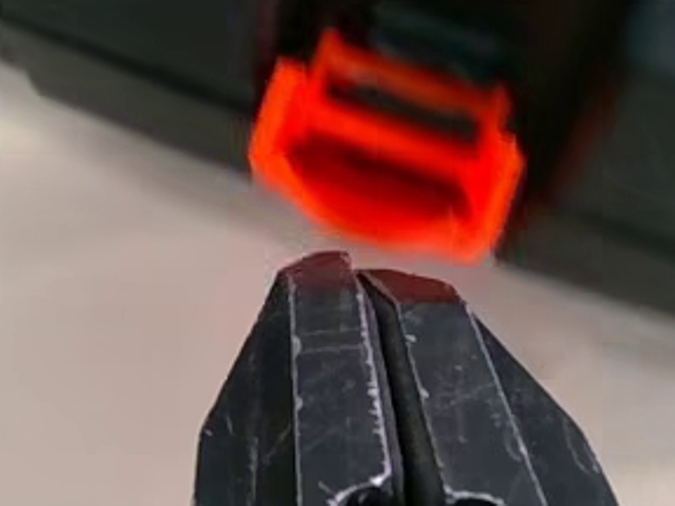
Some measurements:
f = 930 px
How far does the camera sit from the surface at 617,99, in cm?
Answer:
9.9 cm
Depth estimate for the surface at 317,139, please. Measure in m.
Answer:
0.117 m
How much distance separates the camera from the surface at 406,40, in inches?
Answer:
4.3 in
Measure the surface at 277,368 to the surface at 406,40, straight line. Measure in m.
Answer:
0.051 m
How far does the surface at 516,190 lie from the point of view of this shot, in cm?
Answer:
12.5 cm
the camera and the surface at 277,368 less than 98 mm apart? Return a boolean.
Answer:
True
